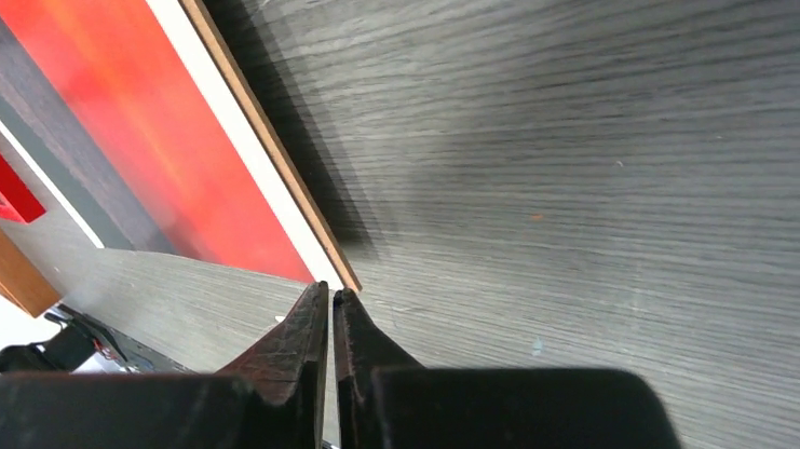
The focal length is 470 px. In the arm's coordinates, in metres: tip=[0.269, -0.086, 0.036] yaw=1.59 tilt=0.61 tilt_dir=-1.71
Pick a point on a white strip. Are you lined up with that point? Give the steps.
White strip: pixel (164, 5)
Going straight down, the gripper lands at: (377, 241)
Error right in the image ≈ -0.070 m
Error up in the image ≈ 0.070 m
Image right, in the arm's axes = (cos(yaw), sin(yaw)) = (cos(1.59), sin(1.59)) = (-0.019, 1.000)
Image up, in the arm's axes = (-sin(yaw), cos(yaw)) = (-1.000, -0.019)
Move = error right · image right + error up · image up = -0.070 · (-0.019, 1.000) + 0.070 · (-1.000, -0.019) = (-0.069, -0.071) m
Target = tip + move = (0.269, -0.086) + (-0.069, -0.071) = (0.200, -0.157) m
Distance to move = √((-0.069)² + (-0.071)²) = 0.099 m
Lined up (within 0.02 m)? 0.099 ≥ 0.02, so no
